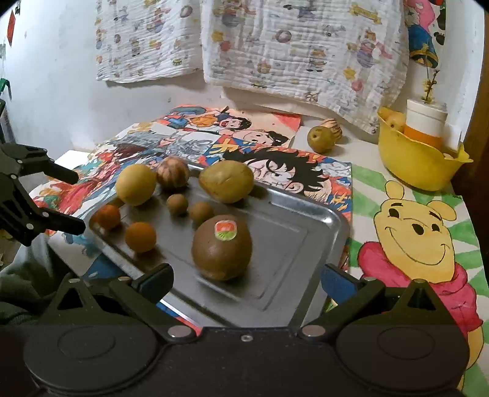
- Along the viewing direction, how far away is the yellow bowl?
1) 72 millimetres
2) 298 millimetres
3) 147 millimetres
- 2
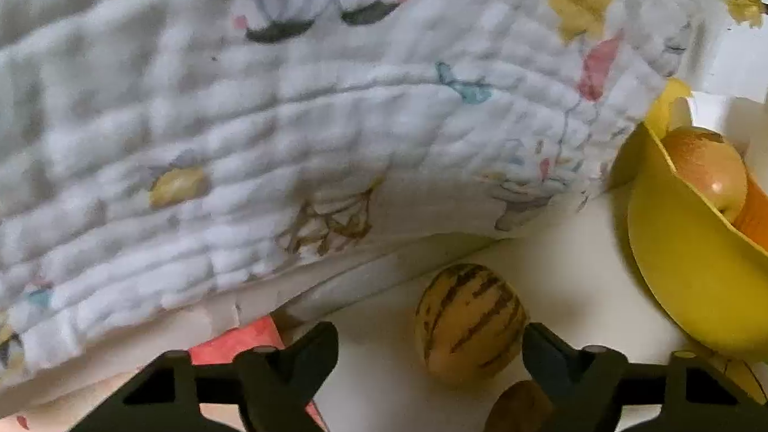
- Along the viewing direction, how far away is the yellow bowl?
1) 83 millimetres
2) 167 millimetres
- 2
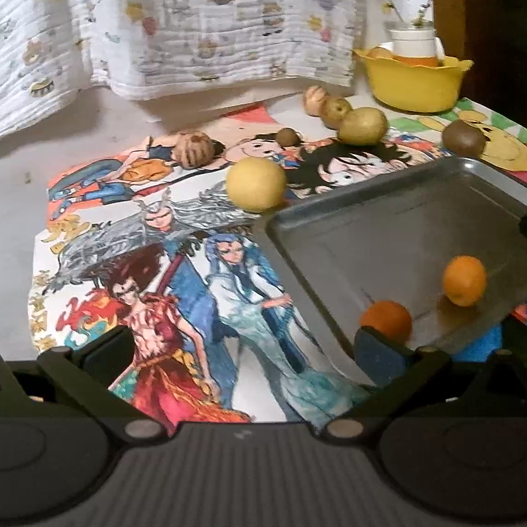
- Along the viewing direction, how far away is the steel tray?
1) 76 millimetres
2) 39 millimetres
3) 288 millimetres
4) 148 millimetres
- 3
